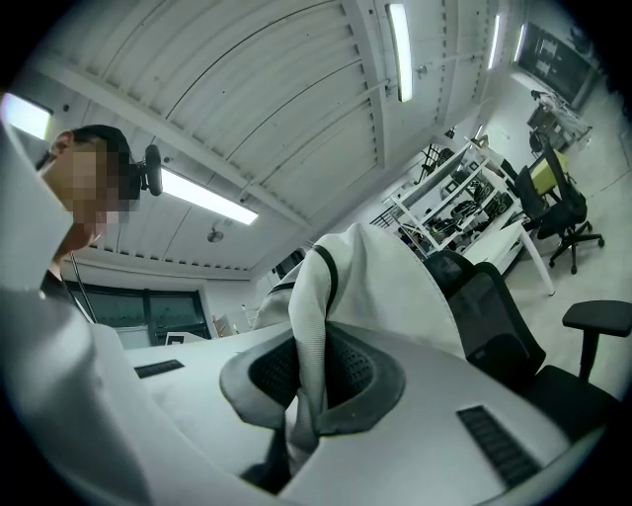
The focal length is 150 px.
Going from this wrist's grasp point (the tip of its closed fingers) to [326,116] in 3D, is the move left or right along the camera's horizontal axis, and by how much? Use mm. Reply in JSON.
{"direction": "right", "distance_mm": 119}

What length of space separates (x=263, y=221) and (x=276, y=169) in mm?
973

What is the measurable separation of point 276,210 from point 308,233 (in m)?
0.919

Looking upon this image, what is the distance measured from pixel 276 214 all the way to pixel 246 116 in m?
1.590

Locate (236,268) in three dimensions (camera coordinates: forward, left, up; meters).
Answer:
(3.157, 1.842, -0.482)

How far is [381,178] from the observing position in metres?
2.874

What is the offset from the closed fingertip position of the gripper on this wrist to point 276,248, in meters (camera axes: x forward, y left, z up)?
(3.238, 0.911, 0.023)

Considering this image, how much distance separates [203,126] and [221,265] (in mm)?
2528

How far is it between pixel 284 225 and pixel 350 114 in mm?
2172

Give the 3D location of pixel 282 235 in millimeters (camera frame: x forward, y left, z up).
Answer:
(3143, 733, 247)

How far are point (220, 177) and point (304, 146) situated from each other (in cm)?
110.3

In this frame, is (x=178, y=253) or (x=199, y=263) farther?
(x=199, y=263)

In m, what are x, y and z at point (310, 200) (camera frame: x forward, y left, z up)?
(2.693, 0.123, 0.872)

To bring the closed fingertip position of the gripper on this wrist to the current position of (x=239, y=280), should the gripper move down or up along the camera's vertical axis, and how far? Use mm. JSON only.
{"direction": "down", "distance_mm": 718}

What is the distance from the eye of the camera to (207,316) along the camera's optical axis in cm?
215.9

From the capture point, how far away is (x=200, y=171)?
4.111 ft

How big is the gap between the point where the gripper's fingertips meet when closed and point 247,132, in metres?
1.815

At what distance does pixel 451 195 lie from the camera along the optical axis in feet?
5.557

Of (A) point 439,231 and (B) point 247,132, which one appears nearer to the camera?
(B) point 247,132

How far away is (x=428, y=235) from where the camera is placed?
5.602 ft

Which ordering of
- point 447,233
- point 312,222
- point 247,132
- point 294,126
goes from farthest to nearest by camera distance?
point 312,222, point 447,233, point 294,126, point 247,132

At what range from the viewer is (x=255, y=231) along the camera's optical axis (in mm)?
2566

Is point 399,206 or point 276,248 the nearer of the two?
point 399,206

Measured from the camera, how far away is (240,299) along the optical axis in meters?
2.872

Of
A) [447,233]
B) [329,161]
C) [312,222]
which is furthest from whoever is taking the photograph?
[312,222]

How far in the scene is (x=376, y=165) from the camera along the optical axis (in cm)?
276.6

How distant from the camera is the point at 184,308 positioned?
2.138 m
